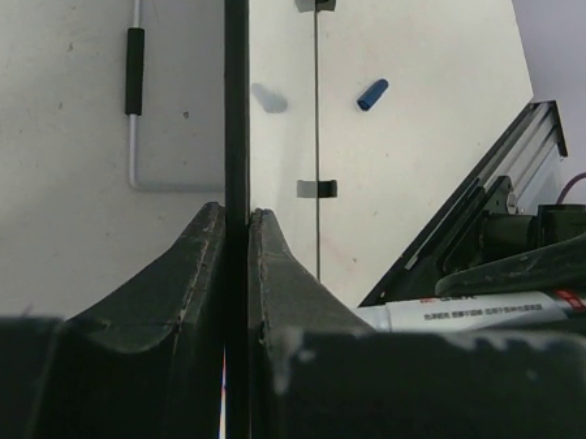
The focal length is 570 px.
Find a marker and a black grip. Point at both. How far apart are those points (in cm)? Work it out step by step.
Marker: pixel (447, 314), depth ≈ 14.8 cm
Black grip: pixel (137, 37), depth ≈ 34.5 cm
Difference across the image ≈ 16.9 cm
Depth difference = 34.5 − 14.8 = 19.7 cm
Straight-line distance = √(difference across the image² + depth difference²) = √(16.9² + 19.7²) = 26.0 cm
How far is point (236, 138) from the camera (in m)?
0.135
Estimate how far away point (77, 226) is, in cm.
31.4
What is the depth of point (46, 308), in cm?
29.9
